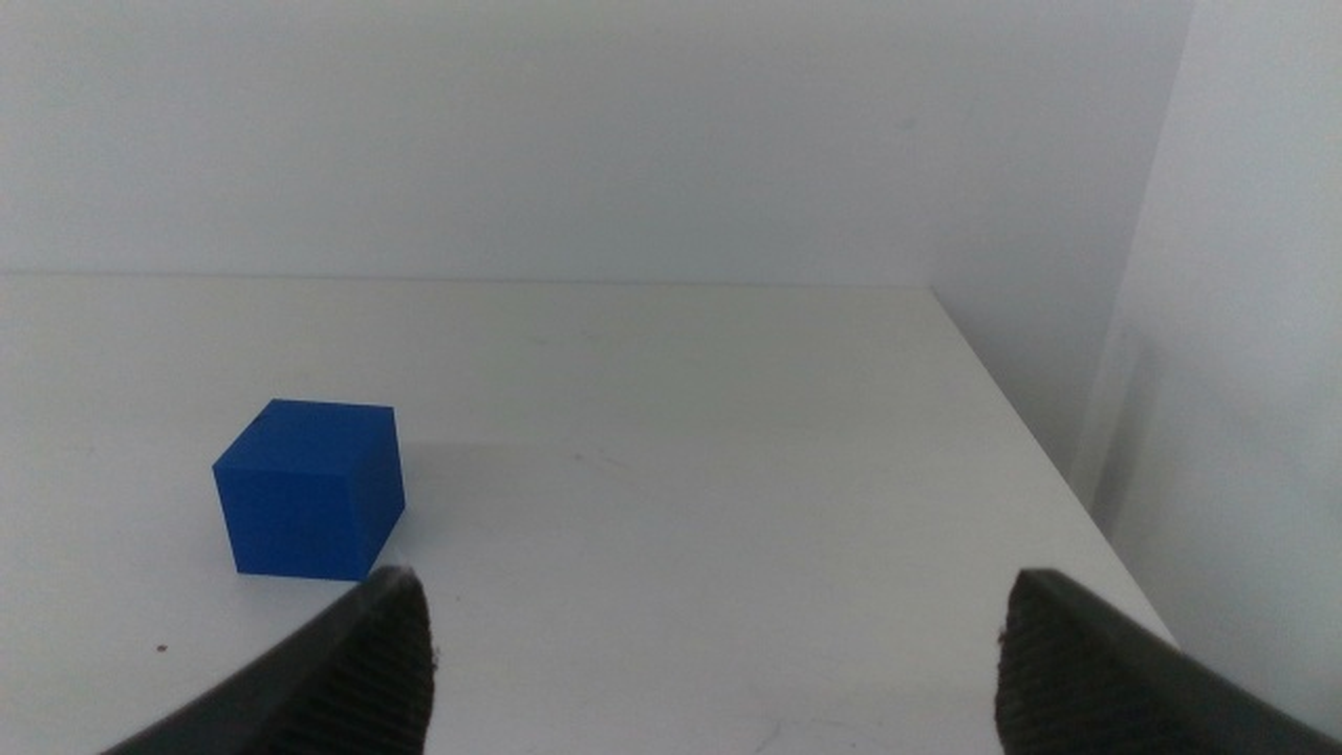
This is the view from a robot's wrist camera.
Question: the blue cube, width
Answer: roughly 0.076m

Question: The blue cube is how far from the camera?
Answer: roughly 0.354m

